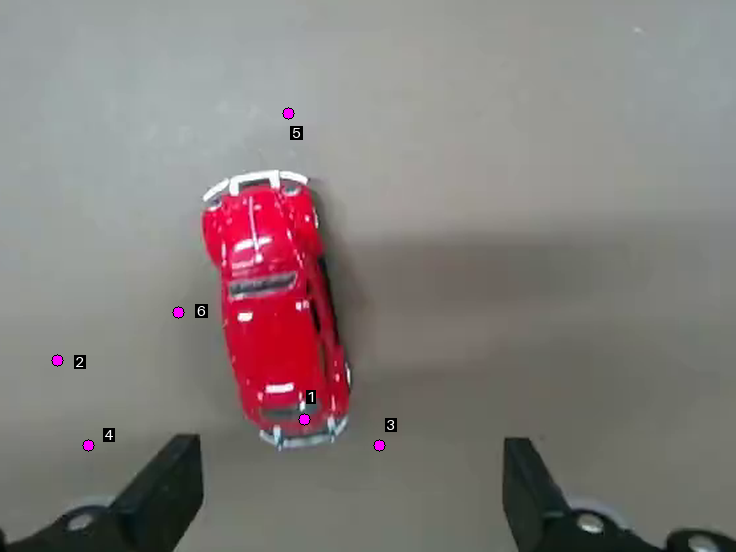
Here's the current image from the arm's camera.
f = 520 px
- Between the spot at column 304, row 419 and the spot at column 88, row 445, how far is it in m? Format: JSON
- {"answer_m": 0.107}
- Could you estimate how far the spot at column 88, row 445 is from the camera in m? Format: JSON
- {"answer_m": 0.237}
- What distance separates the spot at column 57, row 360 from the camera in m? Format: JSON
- {"answer_m": 0.230}
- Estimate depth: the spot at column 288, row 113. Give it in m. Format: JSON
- {"answer_m": 0.214}
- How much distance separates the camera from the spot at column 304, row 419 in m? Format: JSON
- {"answer_m": 0.209}
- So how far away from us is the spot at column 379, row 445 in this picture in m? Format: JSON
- {"answer_m": 0.237}
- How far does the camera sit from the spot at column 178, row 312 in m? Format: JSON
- {"answer_m": 0.228}
